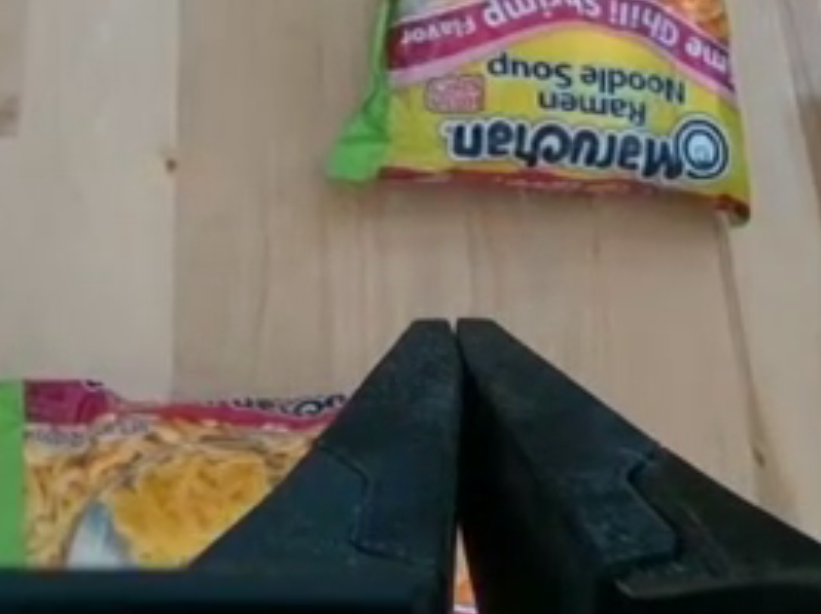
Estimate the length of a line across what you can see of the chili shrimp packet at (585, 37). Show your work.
Actual size ≈ 12.0 cm
Edge pixels: (377, 17), (730, 52)
Apparent size = √((730 - 377)² + (52 - 17)²) = 355 px
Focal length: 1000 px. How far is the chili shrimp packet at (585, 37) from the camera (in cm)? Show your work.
Depth = focal length · actual size / apparent size = 1000 · 12.0 / 355 = 33.8 cm
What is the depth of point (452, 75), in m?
0.307
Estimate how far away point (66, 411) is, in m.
0.250
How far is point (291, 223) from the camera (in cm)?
30.9
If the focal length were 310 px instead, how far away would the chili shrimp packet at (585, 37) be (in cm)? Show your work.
Depth = focal length · actual size / apparent size = 310 · 12.0 / 355 = 10.5 cm
